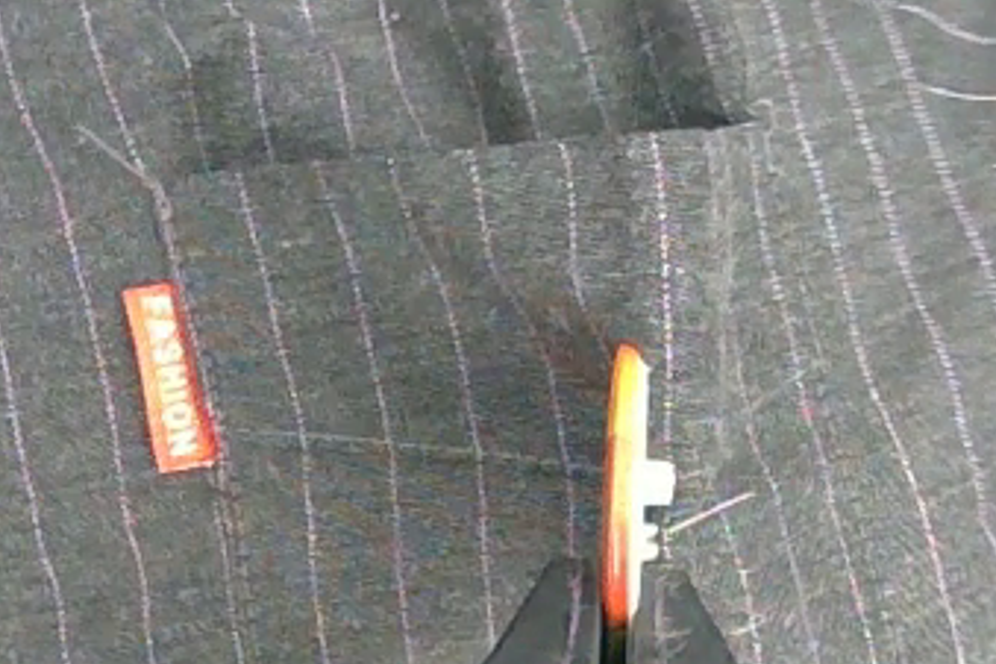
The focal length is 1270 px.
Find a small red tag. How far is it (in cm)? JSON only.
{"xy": [168, 377], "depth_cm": 19.0}
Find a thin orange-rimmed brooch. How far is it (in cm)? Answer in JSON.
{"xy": [627, 477], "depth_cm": 13.2}
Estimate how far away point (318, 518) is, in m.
0.194
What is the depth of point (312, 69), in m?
0.194
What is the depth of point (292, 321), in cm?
19.0
